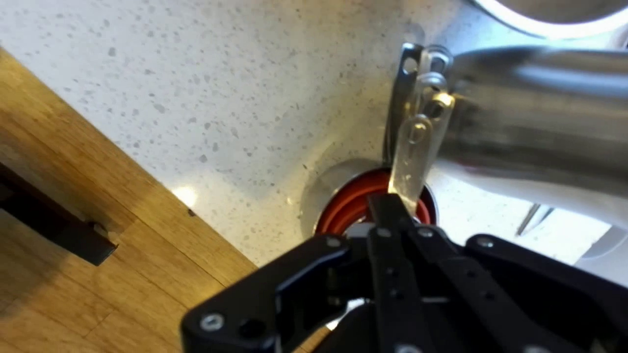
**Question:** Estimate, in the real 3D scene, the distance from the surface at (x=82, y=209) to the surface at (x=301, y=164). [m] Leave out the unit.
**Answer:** 1.119

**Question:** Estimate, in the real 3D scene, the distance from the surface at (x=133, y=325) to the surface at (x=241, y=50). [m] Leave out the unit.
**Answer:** 1.324

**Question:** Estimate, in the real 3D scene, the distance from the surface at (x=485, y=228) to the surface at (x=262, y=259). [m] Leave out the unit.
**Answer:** 0.185

